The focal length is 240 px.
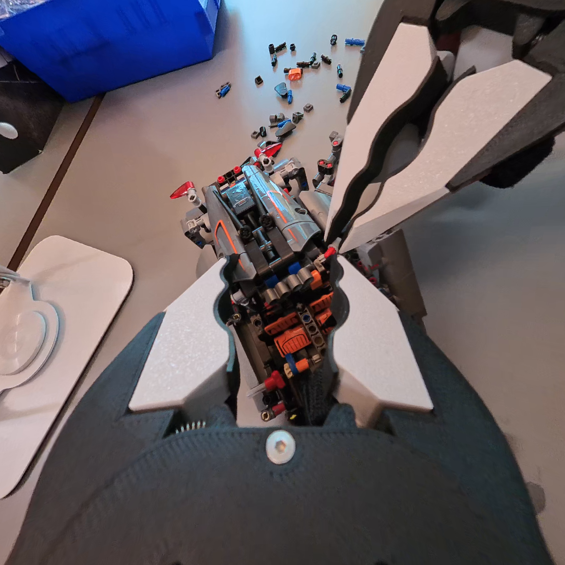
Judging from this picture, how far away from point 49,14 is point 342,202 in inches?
18.12

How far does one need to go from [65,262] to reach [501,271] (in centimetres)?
41.5

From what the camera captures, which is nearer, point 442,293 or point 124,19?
point 442,293

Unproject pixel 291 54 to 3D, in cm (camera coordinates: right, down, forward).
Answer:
(1.2, -29.7, 30.8)

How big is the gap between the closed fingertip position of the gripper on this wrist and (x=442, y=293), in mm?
120

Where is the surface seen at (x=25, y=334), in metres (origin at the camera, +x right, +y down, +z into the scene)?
(-0.255, 0.052, 0.235)

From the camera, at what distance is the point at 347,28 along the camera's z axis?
30.0 centimetres

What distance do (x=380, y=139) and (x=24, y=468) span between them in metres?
0.356

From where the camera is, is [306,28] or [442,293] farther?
[306,28]

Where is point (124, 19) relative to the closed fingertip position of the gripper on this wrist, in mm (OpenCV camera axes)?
(-201, -318, 149)

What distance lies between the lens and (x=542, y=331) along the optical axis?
0.152m

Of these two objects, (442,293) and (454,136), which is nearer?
(454,136)

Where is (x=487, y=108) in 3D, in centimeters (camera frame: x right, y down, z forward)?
(7.7, -6.5, 8.9)

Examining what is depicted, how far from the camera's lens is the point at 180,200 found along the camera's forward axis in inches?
10.48

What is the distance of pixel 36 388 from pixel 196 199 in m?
0.233

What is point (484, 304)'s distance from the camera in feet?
0.539

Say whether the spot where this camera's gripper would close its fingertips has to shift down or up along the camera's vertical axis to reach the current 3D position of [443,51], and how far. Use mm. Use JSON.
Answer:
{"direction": "up", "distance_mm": 89}

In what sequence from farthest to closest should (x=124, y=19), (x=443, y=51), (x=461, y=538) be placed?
(x=124, y=19), (x=443, y=51), (x=461, y=538)

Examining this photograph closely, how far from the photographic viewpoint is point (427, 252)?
0.185 m

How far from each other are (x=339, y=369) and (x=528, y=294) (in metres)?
0.176

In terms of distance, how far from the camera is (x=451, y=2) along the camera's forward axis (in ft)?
0.295

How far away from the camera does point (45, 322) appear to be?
0.239 m

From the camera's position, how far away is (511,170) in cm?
10.6

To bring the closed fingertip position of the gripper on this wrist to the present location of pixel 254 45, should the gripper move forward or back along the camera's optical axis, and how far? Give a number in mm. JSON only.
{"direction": "forward", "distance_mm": 183}

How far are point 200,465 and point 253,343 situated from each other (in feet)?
0.391

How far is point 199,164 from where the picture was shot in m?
0.279

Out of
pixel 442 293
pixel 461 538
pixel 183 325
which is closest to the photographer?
pixel 461 538
